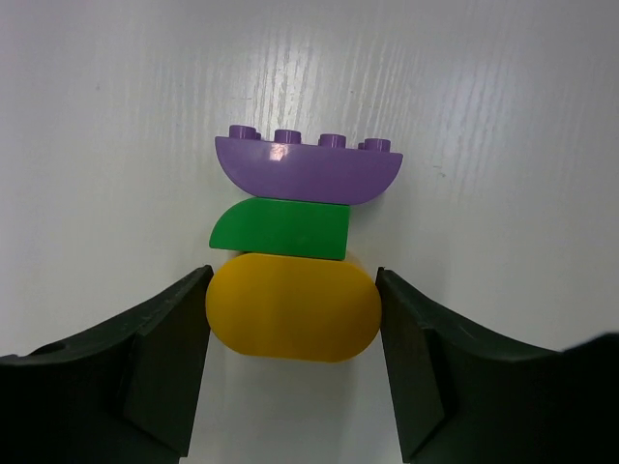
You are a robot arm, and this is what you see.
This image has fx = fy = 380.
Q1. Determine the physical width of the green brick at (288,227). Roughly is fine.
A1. 2 cm

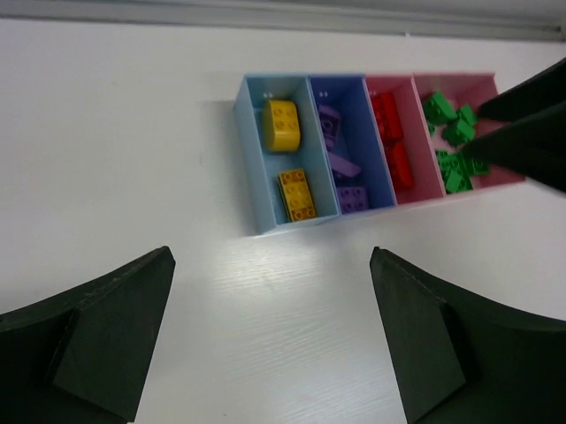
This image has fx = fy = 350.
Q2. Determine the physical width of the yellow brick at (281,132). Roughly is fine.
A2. 4 cm

